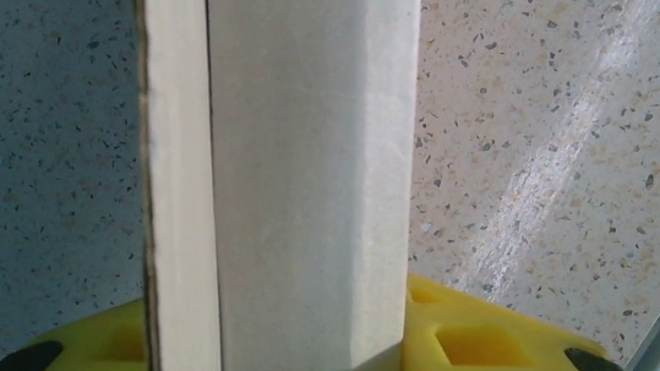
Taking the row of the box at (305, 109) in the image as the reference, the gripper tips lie below it.
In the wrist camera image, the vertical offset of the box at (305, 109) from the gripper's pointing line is 0.047 m up.
